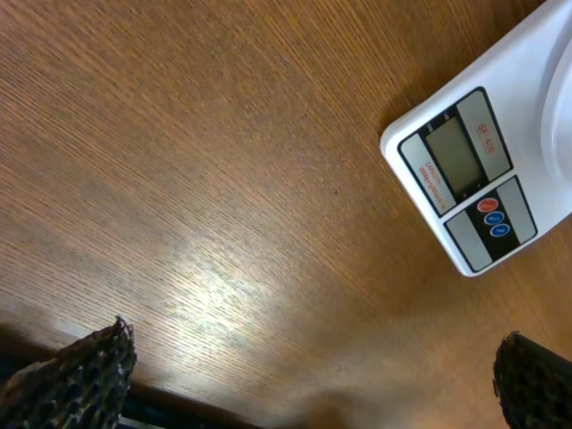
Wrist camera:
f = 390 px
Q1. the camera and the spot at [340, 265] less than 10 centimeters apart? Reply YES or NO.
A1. NO.

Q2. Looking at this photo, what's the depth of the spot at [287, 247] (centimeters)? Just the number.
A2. 24.2

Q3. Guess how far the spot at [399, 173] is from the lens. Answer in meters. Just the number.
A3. 0.220

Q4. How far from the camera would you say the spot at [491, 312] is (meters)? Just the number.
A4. 0.342

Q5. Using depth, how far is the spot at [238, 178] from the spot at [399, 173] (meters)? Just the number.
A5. 0.091

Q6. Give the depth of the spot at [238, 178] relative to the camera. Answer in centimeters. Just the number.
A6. 21.1

